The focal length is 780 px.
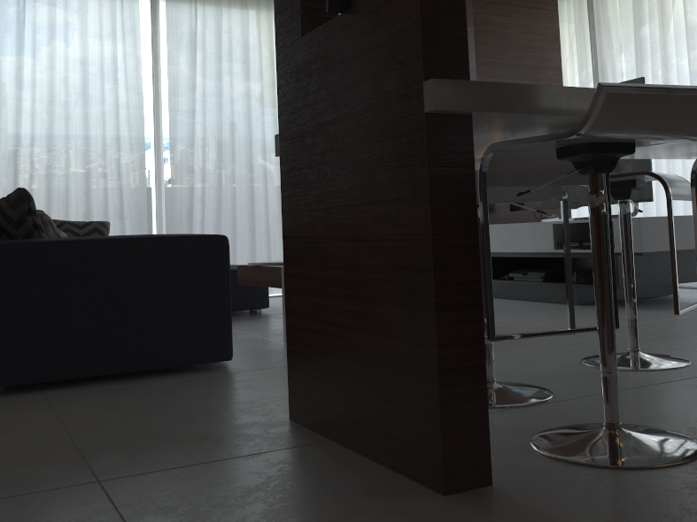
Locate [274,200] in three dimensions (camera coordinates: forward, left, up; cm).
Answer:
(655, 62, 51)

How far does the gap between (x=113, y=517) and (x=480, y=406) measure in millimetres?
688

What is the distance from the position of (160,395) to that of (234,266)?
275cm

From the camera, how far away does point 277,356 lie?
127 inches

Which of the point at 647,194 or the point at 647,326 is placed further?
the point at 647,194

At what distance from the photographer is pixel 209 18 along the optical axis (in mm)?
6299

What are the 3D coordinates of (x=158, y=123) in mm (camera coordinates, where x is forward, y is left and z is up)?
(6212, 1527, 1107)

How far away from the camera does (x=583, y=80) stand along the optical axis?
6.52 metres

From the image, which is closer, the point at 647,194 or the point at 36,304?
the point at 36,304

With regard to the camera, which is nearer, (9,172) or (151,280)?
(151,280)

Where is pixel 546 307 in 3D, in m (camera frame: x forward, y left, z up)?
(4.67, -1.17, -0.27)

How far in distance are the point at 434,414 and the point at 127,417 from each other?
1083 millimetres

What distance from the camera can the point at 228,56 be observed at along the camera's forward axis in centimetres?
634

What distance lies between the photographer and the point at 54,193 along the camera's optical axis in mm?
5798

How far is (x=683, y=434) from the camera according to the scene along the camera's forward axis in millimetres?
1783

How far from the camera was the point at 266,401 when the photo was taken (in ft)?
7.73

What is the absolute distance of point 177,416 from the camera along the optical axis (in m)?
2.21

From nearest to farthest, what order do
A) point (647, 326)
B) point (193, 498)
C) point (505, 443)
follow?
1. point (193, 498)
2. point (505, 443)
3. point (647, 326)

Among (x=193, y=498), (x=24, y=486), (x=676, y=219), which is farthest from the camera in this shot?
(x=676, y=219)

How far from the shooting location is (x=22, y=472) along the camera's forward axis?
5.67 ft

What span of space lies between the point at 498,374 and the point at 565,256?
2.05ft

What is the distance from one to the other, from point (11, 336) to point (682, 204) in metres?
4.85

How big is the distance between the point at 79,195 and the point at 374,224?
4772mm
